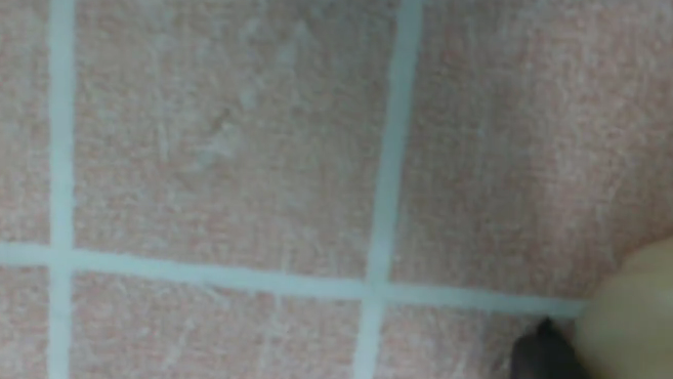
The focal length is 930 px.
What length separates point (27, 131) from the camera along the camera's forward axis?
0.361 feet

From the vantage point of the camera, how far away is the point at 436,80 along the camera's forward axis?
11.1cm

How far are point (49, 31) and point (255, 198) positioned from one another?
0.03 metres

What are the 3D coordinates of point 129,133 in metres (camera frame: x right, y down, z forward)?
(-0.025, -0.007, 0.111)

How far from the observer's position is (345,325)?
12.1 cm

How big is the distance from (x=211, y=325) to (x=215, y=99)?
3.0cm

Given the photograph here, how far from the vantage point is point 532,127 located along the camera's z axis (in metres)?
0.11

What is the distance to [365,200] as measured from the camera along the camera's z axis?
0.379 feet

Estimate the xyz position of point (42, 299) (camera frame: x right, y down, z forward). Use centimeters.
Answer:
(-3.8, 1.4, 11.7)

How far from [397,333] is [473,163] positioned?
0.03m

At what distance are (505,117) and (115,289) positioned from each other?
5.3cm

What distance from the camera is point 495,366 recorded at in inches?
4.88

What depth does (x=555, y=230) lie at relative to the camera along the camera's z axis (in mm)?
118

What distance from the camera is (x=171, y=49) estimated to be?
0.11 metres

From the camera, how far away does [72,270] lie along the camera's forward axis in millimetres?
116

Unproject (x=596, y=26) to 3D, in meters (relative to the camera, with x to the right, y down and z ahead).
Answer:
(0.030, -0.019, 0.110)

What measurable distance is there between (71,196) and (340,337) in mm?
39
